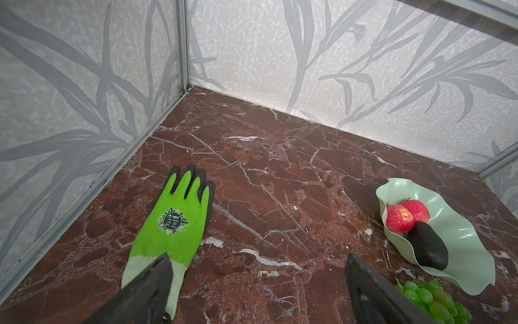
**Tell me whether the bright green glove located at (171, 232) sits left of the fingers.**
Yep

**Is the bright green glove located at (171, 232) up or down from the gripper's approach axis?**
down

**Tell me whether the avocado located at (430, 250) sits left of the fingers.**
Nope

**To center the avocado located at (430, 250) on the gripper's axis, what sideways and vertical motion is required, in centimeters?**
33.9 right; 21.4 down

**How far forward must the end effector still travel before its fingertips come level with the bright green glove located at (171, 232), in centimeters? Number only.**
15.8

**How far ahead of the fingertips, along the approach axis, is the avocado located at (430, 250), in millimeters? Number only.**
177

